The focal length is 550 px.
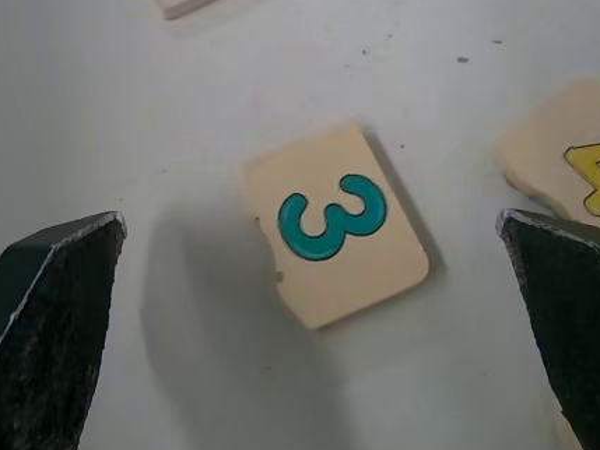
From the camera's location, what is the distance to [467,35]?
0.122 meters

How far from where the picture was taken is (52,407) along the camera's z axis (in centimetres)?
6.9

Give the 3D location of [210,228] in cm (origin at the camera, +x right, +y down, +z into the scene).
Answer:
(-1.8, 0.1, 11.1)

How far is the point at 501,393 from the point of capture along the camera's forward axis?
0.329ft

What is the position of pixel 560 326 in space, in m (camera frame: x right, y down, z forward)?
(0.039, 0.015, 0.087)

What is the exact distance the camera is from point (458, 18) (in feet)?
0.407

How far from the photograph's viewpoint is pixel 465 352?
0.337 feet

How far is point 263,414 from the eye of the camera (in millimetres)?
101

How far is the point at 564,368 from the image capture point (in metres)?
0.086

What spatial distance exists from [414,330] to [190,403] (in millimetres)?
43

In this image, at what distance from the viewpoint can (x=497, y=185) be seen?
11.2cm

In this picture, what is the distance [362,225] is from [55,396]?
0.203 feet

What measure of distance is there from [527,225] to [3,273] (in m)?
0.082

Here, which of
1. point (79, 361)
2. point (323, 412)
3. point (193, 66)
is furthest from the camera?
point (193, 66)

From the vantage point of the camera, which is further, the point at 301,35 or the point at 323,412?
the point at 301,35

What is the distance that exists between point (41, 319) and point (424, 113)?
3.36 inches

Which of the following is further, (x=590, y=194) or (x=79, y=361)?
(x=590, y=194)

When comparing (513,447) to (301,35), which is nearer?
(513,447)

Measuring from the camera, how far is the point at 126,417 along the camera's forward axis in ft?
0.328

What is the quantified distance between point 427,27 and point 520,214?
0.050 metres

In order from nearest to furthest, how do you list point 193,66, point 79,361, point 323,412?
point 79,361, point 323,412, point 193,66

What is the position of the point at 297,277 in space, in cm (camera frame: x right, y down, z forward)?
(-0.1, 1.0, 10.6)
